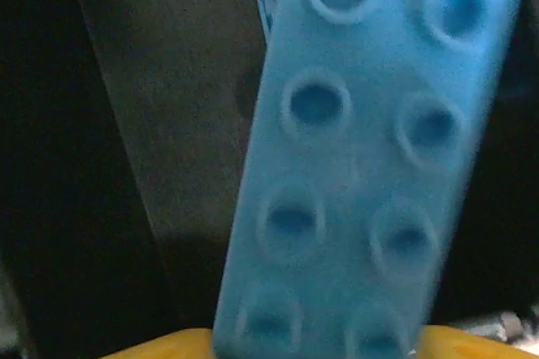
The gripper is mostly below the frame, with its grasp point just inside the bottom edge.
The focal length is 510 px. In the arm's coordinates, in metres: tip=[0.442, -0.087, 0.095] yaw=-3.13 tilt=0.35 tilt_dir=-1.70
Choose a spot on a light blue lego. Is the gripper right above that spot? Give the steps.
Light blue lego: at (389, 38)
Spot straight below the gripper: (315, 350)
Gap right in the picture: about 0.012 m
Gap up in the picture: about 0.054 m
Picture right, in the arm's axes = (cos(yaw), sin(yaw)) = (cos(-3.13), sin(-3.13)) = (-1.000, -0.012)
Picture up, in the arm's axes = (-sin(yaw), cos(yaw)) = (0.012, -1.000)
Move = gap right * picture right + gap up * picture up = 0.012 * (-1.000, -0.012) + 0.054 * (0.012, -1.000) = (-0.011, -0.054) m
Target = tip + move = (0.442, -0.087) + (-0.011, -0.054) = (0.431, -0.141) m
Length of the move = sqrt((-0.011)^2 + (-0.054)^2) = 0.055 m
Lined up (within 0.02 m)? 0.055 >= 0.02, so no
